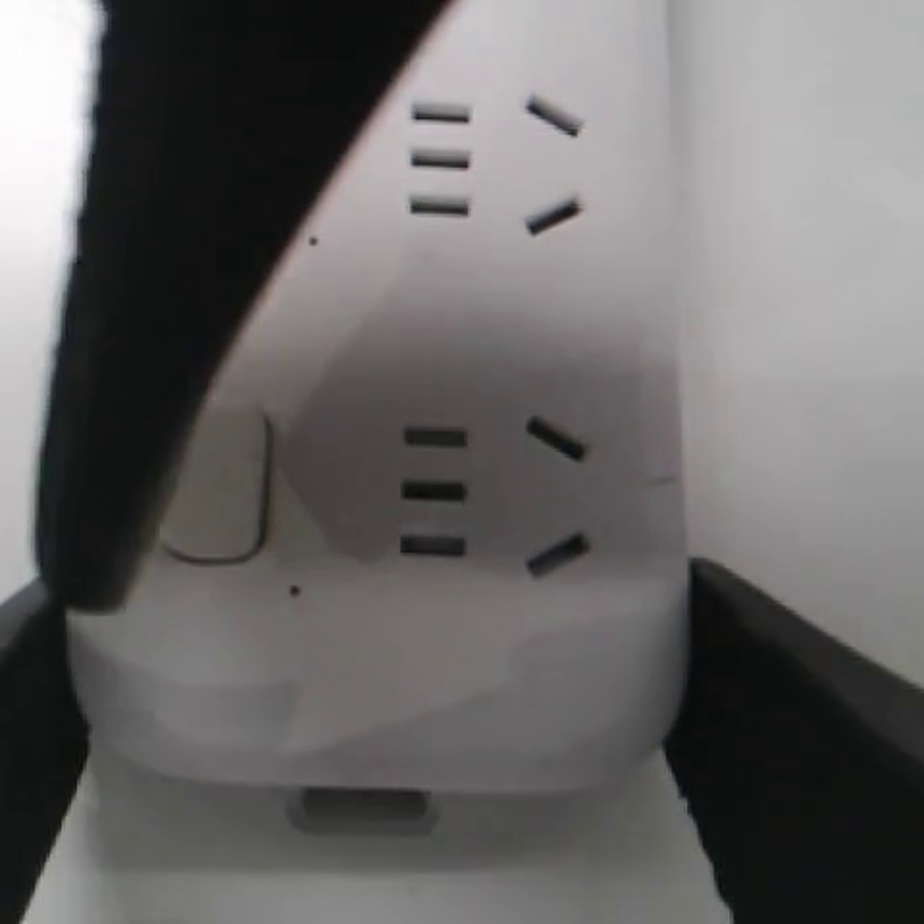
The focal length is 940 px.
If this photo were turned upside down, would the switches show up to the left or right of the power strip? Right
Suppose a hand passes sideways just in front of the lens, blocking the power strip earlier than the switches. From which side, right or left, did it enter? Right
